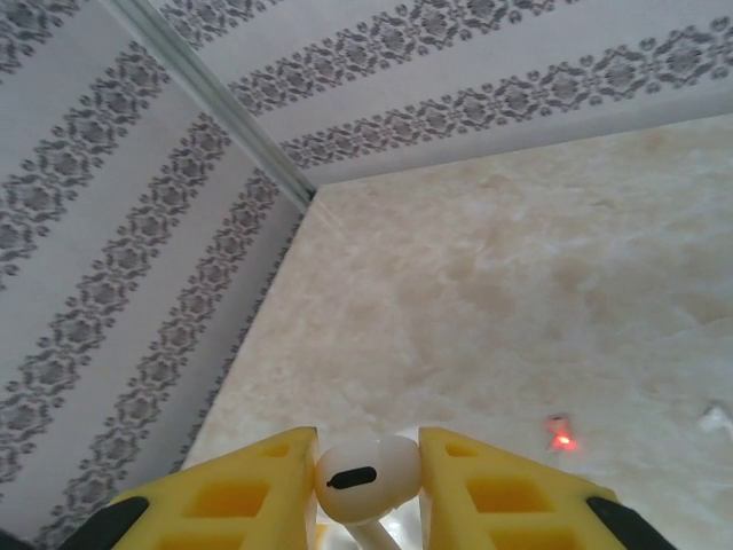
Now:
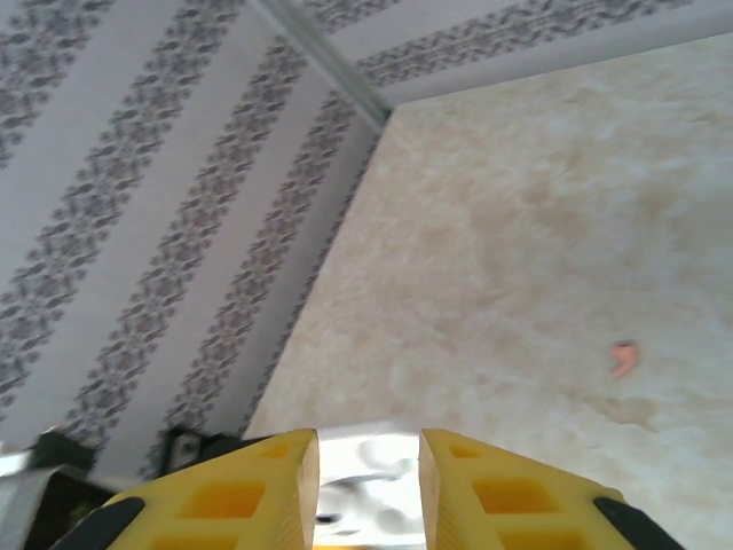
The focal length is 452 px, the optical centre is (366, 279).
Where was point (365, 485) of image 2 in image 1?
out of view
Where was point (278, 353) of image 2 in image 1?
[188, 446]
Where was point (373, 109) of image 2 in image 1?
[298, 189]
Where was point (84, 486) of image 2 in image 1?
moved
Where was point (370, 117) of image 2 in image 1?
[294, 196]
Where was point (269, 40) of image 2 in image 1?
[193, 117]
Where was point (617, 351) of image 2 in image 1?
[551, 425]
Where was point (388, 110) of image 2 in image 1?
[312, 190]
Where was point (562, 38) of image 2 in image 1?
[474, 131]
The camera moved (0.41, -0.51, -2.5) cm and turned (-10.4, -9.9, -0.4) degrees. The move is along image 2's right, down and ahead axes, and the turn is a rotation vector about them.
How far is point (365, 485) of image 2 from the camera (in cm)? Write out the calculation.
Same point in image 1: out of view, so can't triangulate
Depth ≈ 15.8 cm
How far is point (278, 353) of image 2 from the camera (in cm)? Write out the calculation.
Same point in image 1: (188, 446)
Lens distortion: small
With the camera's turn undone = (188, 446) rotated by (10.4, 9.9, 0.4) degrees = (279, 351)
Shift in y = 351 − 353 = -2 px, too small to triangulate
Depth ≈ 82.7 cm
